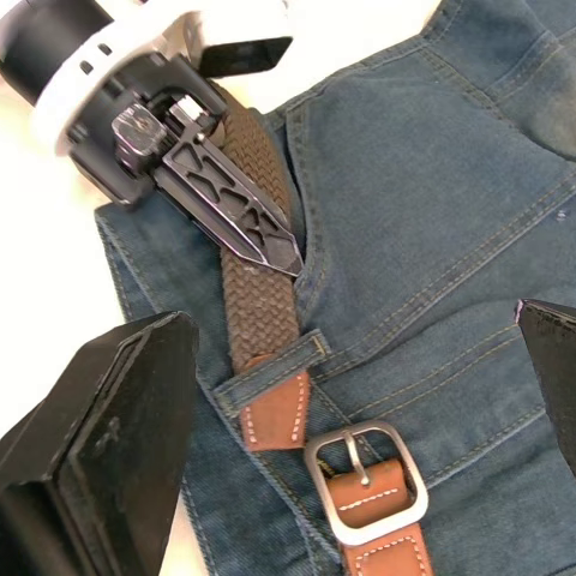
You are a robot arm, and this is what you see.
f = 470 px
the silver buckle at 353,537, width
Best guess: 3.8 centimeters.

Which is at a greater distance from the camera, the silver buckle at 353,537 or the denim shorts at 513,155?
The denim shorts.

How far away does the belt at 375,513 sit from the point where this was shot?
Estimated at 16.5 centimeters.

